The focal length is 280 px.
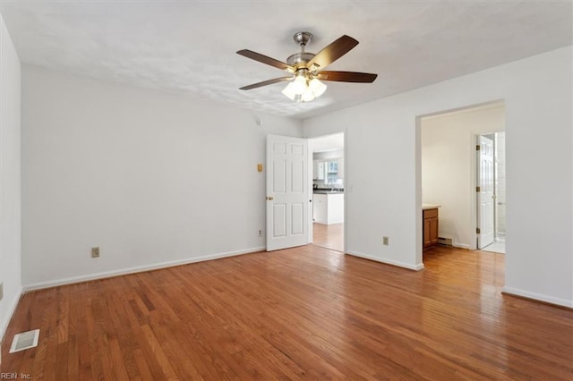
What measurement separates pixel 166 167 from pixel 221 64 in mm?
1721

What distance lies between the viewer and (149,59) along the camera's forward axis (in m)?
2.84

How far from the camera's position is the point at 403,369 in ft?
5.74

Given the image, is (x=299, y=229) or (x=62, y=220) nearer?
(x=62, y=220)

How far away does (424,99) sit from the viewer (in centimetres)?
362

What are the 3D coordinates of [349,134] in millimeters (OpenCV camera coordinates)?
(1045, -927, 4586)

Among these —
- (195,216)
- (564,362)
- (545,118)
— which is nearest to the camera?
(564,362)

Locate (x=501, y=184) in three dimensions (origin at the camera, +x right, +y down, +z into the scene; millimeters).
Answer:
(4741, -128, 6098)

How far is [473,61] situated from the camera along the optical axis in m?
2.87

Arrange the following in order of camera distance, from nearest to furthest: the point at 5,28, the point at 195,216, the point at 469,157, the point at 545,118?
the point at 5,28, the point at 545,118, the point at 195,216, the point at 469,157

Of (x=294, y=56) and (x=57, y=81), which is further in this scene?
(x=57, y=81)

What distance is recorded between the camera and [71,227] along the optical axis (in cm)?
325

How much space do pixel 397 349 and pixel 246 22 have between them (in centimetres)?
270

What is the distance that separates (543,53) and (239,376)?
3.87m

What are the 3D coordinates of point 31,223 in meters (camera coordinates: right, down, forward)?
(-2.80, 0.36, 3.04)

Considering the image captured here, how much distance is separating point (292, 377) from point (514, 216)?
9.17 feet

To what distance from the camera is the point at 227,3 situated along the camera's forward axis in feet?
6.42

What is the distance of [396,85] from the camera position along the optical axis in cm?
358

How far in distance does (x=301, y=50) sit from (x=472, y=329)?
278cm

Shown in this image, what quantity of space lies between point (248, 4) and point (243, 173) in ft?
9.71

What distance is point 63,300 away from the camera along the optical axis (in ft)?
9.25

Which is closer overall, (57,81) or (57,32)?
(57,32)

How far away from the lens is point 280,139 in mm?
4984
